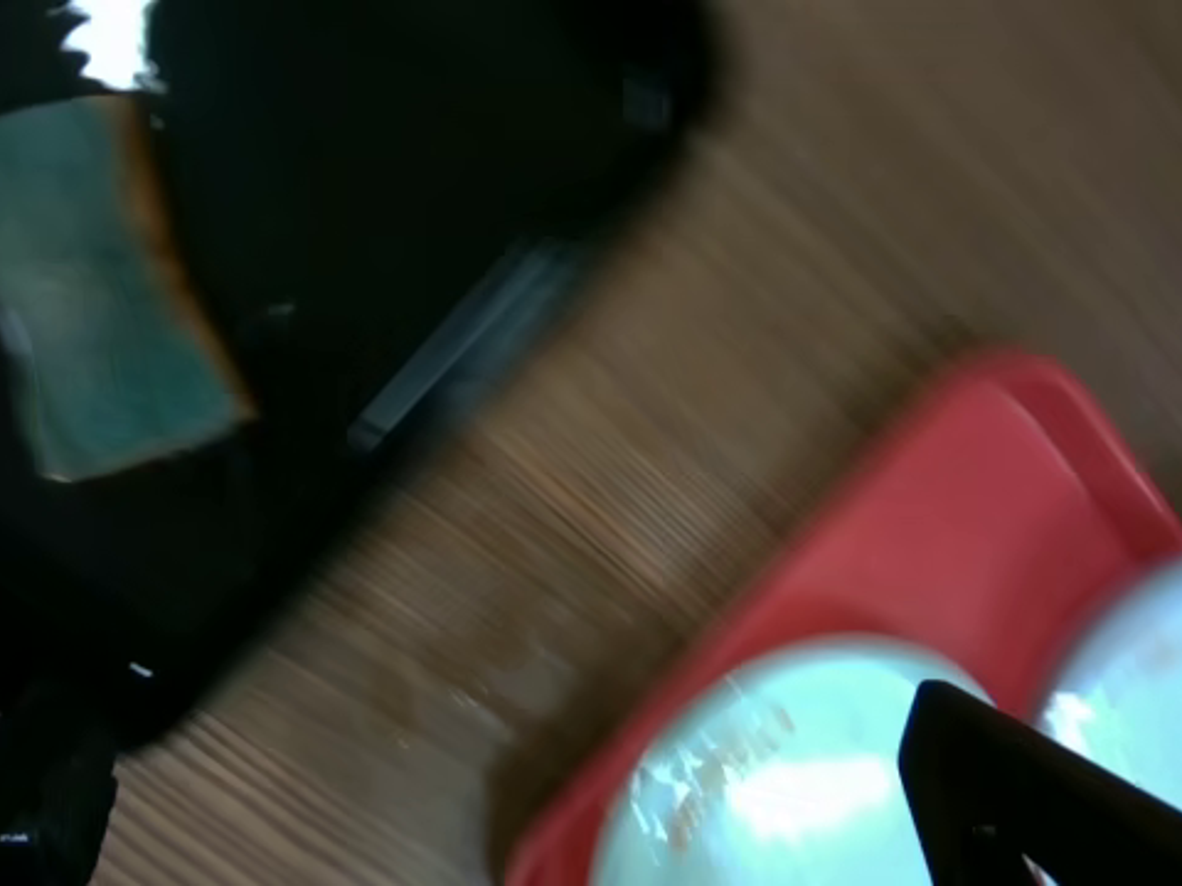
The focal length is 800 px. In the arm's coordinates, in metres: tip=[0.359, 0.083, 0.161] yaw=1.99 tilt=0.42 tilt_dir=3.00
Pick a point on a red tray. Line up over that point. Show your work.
Red tray: pixel (993, 525)
Spot straight below the gripper: (381, 495)
Error right in the image ≈ 0.238 m
Error up in the image ≈ -0.019 m
Image right, in the arm's axes = (cos(yaw), sin(yaw)) = (cos(1.99), sin(1.99)) = (-0.407, 0.913)
Image up, in the arm's axes = (-sin(yaw), cos(yaw)) = (-0.913, -0.407)
Move = error right · image right + error up · image up = 0.238 · (-0.407, 0.913) + (-0.019) · (-0.913, -0.407) = (-0.080, 0.225) m
Goal = tip + move = (0.359, 0.083) + (-0.080, 0.225) = (0.279, 0.308) m
Distance to move = √((-0.080)² + 0.225²) = 0.239 m
Lined up to begin with (within 0.02 m)? 0.239 ≥ 0.02, so no
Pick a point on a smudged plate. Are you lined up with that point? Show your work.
Smudged plate: pixel (764, 796)
Spot straight below the gripper: (381, 495)
Error right in the image ≈ 0.144 m
Error up in the image ≈ -0.120 m
Image right, in the arm's axes = (cos(yaw), sin(yaw)) = (cos(1.99), sin(1.99)) = (-0.407, 0.913)
Image up, in the arm's axes = (-sin(yaw), cos(yaw)) = (-0.913, -0.407)
Move = error right · image right + error up · image up = 0.144 · (-0.407, 0.913) + (-0.120) · (-0.913, -0.407) = (0.051, 0.180) m
Goal = tip + move = (0.359, 0.083) + (0.051, 0.180) = (0.410, 0.263) m
Distance to move = √(0.051² + 0.180²) = 0.187 m
Lined up (within 0.02 m)? 0.187 ≥ 0.02, so no
